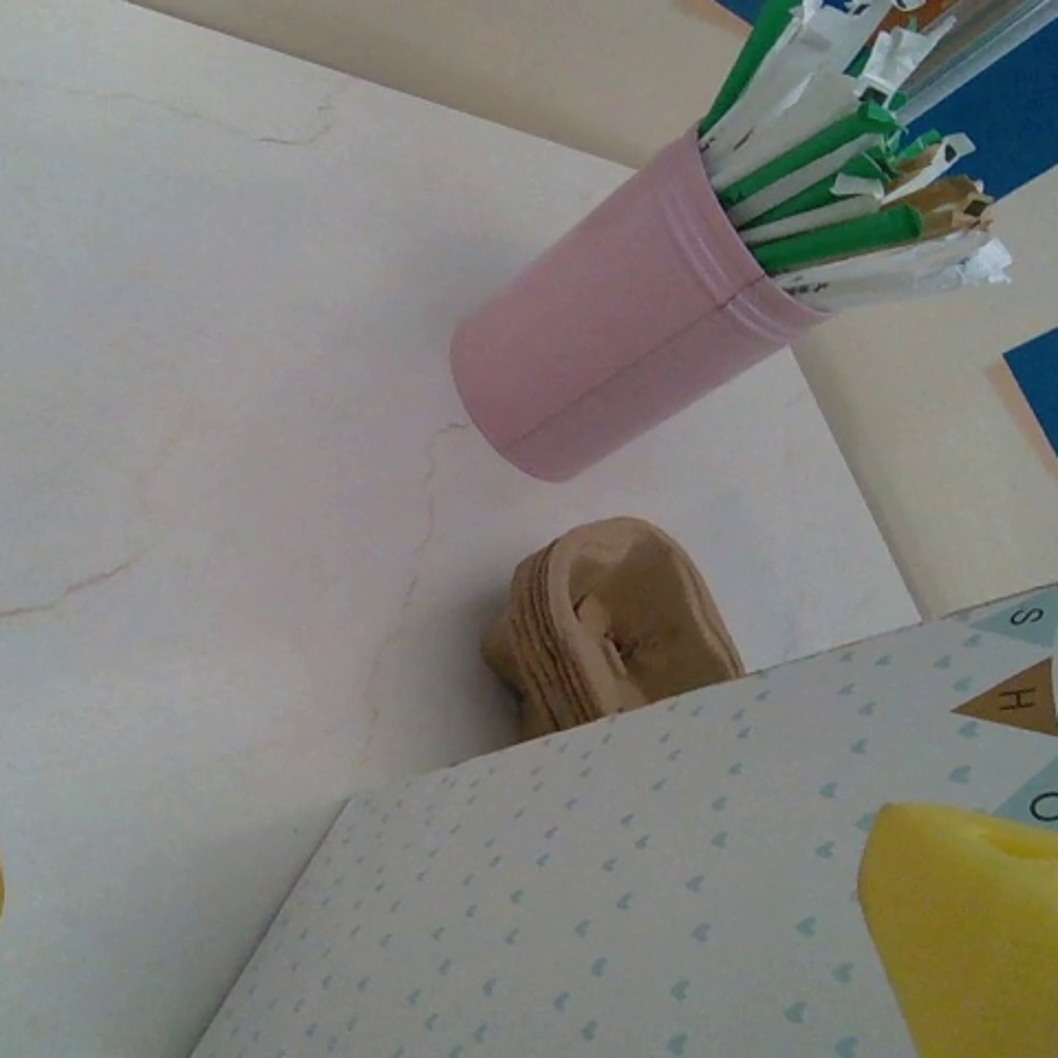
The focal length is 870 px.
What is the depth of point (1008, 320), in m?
0.67
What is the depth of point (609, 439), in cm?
42.9
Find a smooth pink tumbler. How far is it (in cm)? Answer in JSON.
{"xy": [649, 307], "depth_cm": 36.5}
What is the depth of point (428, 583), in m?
0.38
